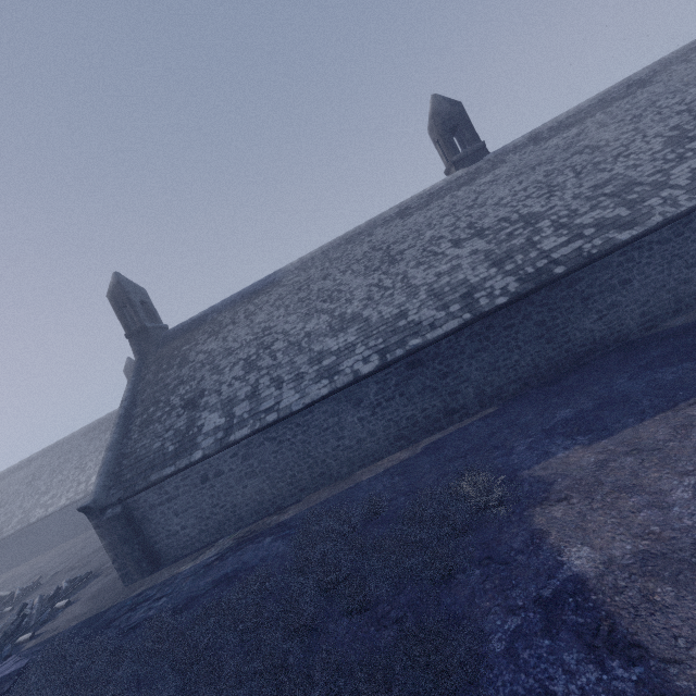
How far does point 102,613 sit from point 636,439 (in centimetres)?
1548

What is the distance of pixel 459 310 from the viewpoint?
1161 cm

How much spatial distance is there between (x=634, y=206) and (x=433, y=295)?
7.01 meters

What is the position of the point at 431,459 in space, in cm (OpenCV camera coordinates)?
(237, 318, 992)

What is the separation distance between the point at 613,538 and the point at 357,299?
429 inches

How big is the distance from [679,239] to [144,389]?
21071 mm

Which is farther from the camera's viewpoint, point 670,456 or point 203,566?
point 203,566

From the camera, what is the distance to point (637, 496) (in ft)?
17.1

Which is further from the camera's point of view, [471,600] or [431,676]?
[471,600]

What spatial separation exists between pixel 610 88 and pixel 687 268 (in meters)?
11.6

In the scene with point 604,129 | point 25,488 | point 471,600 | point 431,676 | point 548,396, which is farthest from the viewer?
point 25,488

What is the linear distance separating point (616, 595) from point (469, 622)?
67.3 inches

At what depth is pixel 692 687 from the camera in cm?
302

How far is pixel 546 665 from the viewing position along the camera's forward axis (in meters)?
3.72

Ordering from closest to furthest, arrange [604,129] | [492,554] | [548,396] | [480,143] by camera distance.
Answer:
1. [492,554]
2. [548,396]
3. [604,129]
4. [480,143]

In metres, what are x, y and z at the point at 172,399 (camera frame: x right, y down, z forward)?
(-7.48, 2.20, 14.81)

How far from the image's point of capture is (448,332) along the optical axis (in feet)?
36.8

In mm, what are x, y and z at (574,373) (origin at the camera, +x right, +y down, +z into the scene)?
(6958, 784, 10680)

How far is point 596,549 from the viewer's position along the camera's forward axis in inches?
185

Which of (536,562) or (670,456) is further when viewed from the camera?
(670,456)

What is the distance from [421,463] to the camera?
997 cm

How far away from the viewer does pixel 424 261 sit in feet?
45.8

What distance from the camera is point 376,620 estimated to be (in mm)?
5410
